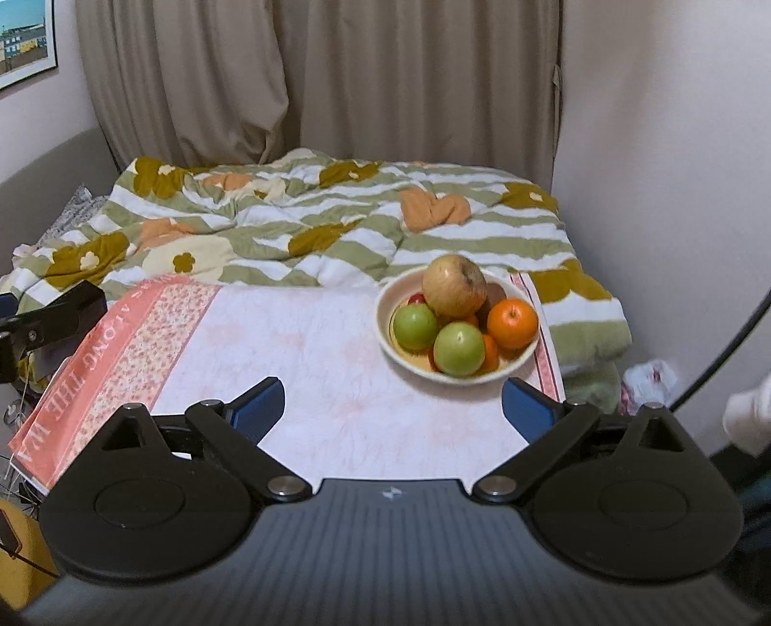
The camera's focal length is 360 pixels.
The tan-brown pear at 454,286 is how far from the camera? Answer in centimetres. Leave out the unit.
37.4
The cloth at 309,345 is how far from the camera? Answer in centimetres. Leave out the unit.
42.7
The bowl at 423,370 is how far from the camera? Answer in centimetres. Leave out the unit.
35.4
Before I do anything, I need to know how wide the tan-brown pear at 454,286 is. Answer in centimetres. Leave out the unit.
6.9
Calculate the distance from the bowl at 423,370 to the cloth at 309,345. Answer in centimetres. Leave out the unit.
15.1
